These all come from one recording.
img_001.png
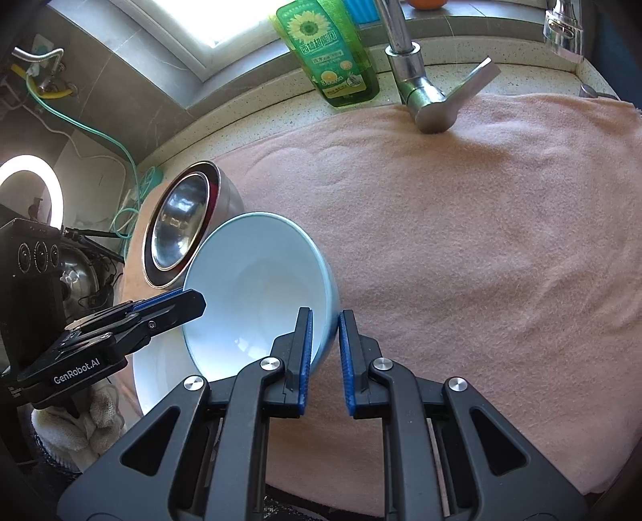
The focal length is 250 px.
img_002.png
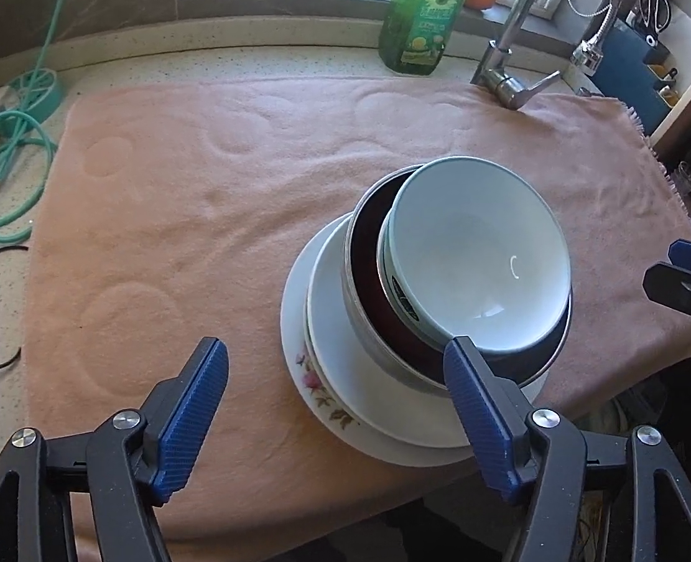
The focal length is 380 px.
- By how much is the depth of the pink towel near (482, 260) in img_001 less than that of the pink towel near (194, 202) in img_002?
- 14 cm
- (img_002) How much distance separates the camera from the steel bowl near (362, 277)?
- ~18 cm
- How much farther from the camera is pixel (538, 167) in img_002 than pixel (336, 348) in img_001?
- 23 cm
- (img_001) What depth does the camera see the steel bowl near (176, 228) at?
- ~25 cm
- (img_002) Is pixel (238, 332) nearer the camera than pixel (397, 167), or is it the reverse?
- Pixel (238, 332)
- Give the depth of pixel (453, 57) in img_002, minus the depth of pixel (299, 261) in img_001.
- 43 cm
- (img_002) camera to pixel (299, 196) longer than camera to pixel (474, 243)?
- Yes
